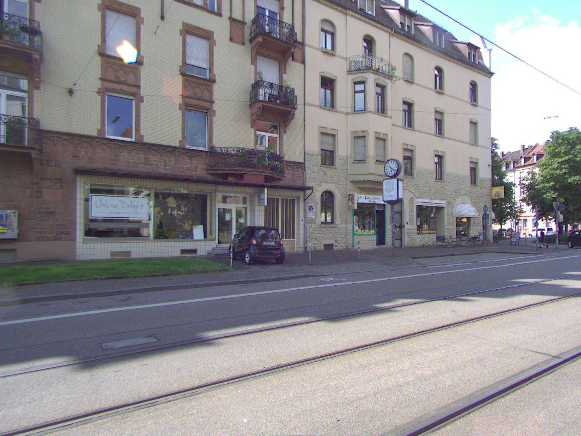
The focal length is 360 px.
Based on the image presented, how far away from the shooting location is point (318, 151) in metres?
22.0

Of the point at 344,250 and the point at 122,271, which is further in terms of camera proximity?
the point at 344,250

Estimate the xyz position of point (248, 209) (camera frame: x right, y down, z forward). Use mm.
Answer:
(-2324, -431, 19918)

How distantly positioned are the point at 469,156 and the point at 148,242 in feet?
90.0

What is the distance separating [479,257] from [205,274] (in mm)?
15952

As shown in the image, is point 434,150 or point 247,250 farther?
point 434,150

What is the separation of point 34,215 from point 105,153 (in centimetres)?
355

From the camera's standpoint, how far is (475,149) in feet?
104

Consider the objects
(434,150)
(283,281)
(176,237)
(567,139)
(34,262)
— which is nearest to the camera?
(283,281)

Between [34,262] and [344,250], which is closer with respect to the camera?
[34,262]

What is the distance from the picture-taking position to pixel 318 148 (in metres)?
22.0

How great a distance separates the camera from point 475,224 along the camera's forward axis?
1237 inches

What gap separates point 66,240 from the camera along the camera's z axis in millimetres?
14725

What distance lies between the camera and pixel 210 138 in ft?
59.6

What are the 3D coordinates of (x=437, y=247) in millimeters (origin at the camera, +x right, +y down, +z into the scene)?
(9917, 1925, 23979)

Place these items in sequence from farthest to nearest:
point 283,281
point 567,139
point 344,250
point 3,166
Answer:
point 567,139 > point 344,250 > point 3,166 > point 283,281

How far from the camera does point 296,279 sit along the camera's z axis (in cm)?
1099

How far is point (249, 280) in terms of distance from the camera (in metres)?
11.1

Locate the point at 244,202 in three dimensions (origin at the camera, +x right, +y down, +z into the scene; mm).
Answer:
(-2525, -801, 19810)

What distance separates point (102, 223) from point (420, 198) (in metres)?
21.6

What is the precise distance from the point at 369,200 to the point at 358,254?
20.7 feet

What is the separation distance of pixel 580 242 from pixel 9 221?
127 feet

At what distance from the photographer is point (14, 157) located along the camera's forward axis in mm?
13934
